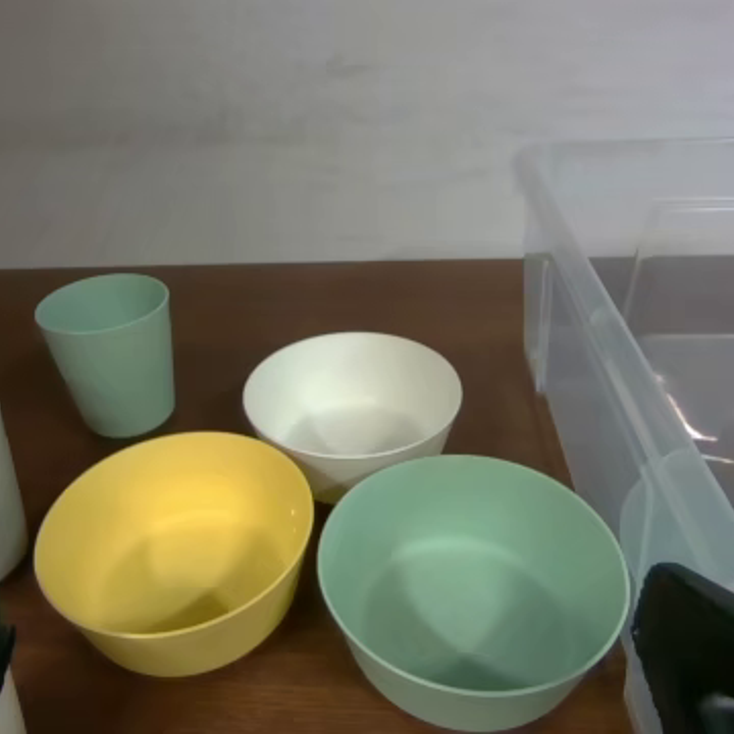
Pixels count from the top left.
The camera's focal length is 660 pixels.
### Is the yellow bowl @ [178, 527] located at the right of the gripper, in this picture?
No

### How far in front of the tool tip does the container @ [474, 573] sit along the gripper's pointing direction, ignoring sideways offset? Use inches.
6.4 in.

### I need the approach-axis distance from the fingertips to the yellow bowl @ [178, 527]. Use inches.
Roughly 7.0 in.

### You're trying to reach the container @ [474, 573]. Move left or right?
Right.

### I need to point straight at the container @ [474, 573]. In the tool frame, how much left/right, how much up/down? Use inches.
2.7 in right; 5.8 in down.

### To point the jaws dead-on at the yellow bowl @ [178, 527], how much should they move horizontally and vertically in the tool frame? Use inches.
2.8 in left; 5.3 in down.

